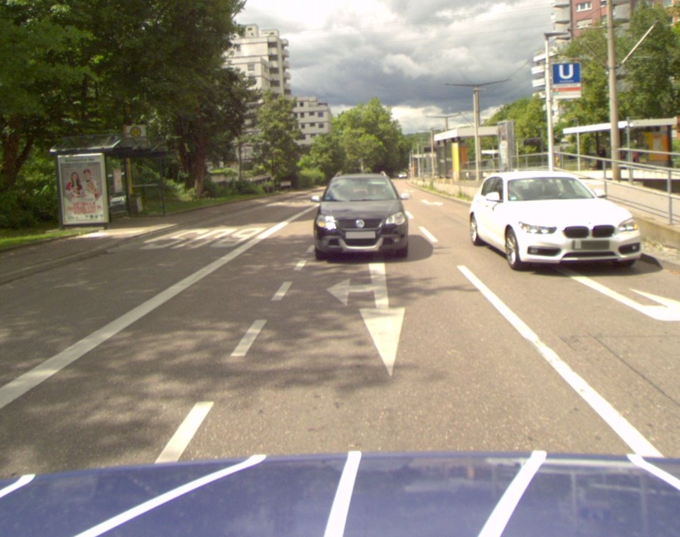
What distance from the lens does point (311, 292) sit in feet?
25.3

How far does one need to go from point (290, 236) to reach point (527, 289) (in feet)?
26.7

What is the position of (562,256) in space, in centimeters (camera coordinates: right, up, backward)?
(295, 17, -720)

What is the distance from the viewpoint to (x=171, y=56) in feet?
68.1

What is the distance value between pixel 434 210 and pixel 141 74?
1223 centimetres

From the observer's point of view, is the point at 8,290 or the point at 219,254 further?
the point at 219,254

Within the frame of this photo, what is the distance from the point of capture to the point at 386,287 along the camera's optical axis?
25.5ft

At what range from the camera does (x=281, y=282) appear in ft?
27.9

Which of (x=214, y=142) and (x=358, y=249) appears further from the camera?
(x=214, y=142)

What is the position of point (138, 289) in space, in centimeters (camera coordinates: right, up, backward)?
(-304, -27, -846)

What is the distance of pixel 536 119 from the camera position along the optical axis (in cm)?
7593

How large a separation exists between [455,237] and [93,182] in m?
10.4

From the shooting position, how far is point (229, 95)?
3638 cm

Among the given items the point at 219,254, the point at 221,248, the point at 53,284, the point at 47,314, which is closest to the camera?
the point at 47,314

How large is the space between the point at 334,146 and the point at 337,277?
225 ft

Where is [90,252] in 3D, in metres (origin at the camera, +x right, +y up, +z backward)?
(-5.40, 0.40, -12.09)

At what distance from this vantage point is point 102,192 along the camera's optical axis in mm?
15737

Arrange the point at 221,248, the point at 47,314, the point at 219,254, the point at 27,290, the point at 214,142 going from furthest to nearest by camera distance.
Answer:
the point at 214,142
the point at 221,248
the point at 219,254
the point at 27,290
the point at 47,314

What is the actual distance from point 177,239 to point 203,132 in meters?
20.2

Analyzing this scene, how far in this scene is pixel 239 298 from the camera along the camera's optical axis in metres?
7.53

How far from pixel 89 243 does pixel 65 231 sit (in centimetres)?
344

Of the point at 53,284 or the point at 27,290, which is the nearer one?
the point at 27,290

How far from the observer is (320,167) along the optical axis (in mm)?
74090
